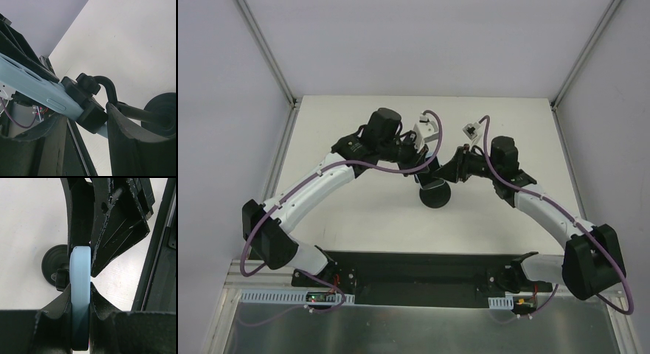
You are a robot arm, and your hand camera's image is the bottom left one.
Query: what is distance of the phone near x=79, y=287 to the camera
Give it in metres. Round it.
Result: 0.09 metres.
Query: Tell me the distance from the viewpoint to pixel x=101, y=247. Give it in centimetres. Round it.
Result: 15 centimetres.
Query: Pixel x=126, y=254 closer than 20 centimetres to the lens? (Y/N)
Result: N.
